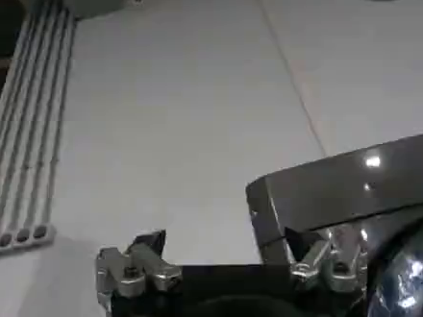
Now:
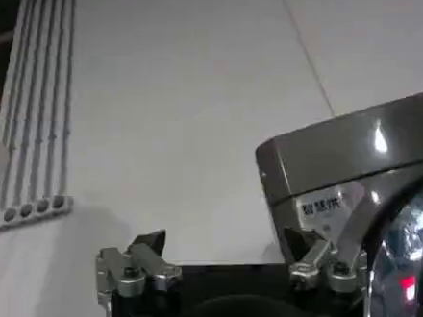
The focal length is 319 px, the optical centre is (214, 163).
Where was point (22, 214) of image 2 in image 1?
[0, 244]
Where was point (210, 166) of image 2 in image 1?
[199, 200]
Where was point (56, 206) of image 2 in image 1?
[37, 235]
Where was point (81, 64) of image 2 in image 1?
[75, 93]
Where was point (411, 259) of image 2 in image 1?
[407, 308]
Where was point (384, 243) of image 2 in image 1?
[377, 291]
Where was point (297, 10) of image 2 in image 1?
[289, 52]
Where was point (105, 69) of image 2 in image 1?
[99, 99]
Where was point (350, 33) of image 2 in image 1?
[339, 75]
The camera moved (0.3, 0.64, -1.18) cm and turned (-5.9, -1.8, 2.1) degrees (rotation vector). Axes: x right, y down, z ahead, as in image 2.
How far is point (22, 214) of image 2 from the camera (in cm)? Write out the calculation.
Same point in image 1: (0, 244)
Lens distortion: small
Corrected for the turn = (0, 244) rotated by (5.9, 1.8, -2.1) degrees = (21, 216)
Parallax in y = 216 - 214 = 2 px, too small to triangulate
Depth ≈ 168.6 cm
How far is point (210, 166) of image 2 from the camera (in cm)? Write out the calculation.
Same point in image 1: (199, 200)
Lens distortion: small
Corrected for the turn = (199, 200) rotated by (5.9, 1.8, -2.1) degrees = (210, 167)
Parallax in y = 167 - 166 = 1 px, too small to triangulate
Depth ≈ 161.2 cm
